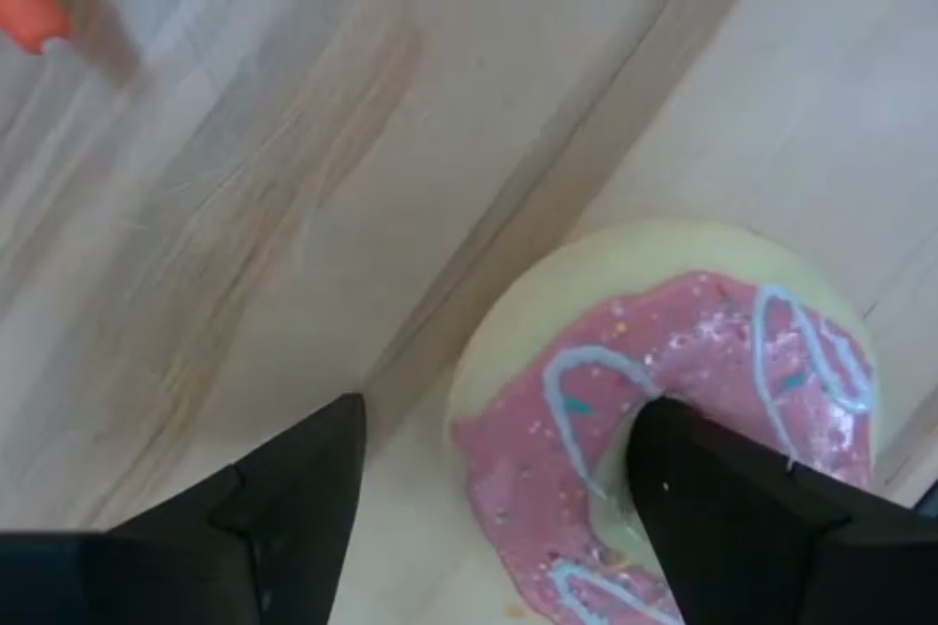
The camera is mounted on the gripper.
[request] How far must the end effector travel sideways and vertically to aim directly at the toy donut at <693, 348>?
1: left 0.03 m, then up 0.02 m 2: right 0.03 m, then up 0.02 m
[reply] 2
[request] Distance of the toy donut at <693, 348> from the lens?
1: 0.04 m 2: 0.09 m 3: 0.06 m 4: 0.14 m
[reply] 2
